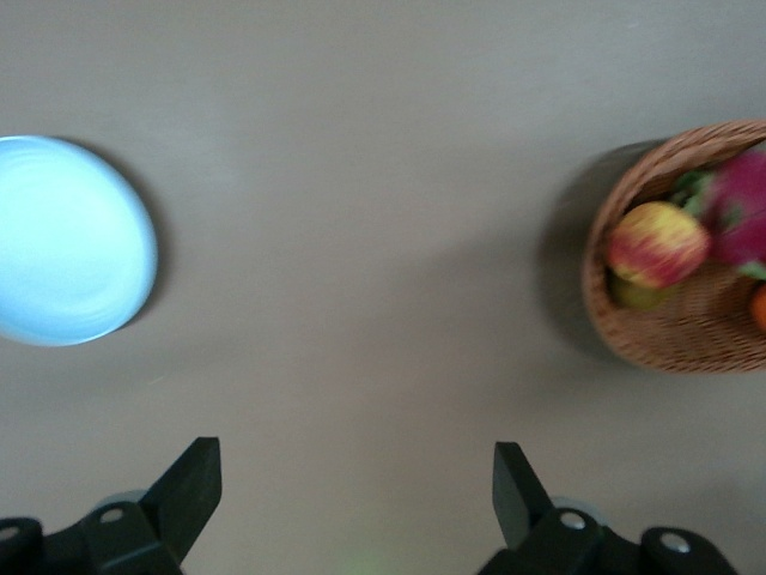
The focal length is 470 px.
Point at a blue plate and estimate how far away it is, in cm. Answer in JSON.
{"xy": [78, 242], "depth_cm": 45.6}
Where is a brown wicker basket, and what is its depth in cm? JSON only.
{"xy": [703, 330], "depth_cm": 50.3}
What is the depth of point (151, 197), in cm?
45.2
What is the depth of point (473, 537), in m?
0.59
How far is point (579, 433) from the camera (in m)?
0.56
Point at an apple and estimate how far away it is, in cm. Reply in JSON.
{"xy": [658, 244], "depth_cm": 37.8}
